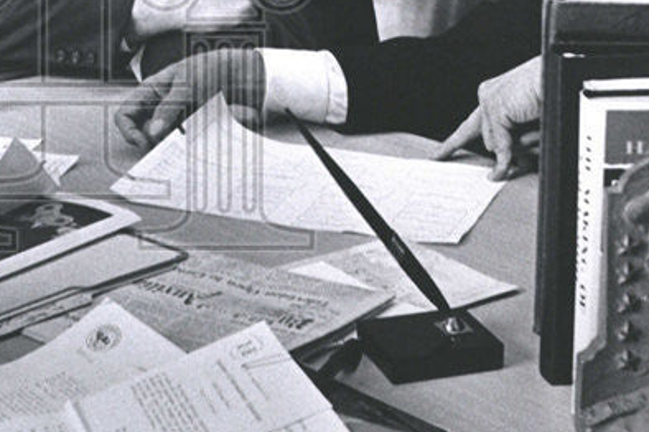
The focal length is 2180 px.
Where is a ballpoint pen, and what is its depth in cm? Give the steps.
Pixel: (412, 330)
Edge pixels: (290, 112), (455, 373)
Span in the image = sqrt((455 - 290)**2 + (373 - 112)**2) = 309 px
Actual span ~ 16.3 cm
Distance = focal length * actual span / span in the image = 2180 * 16.3 / 309 = 115.0 cm
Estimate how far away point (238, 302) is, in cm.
122.7
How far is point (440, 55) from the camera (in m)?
1.501
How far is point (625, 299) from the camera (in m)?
1.119
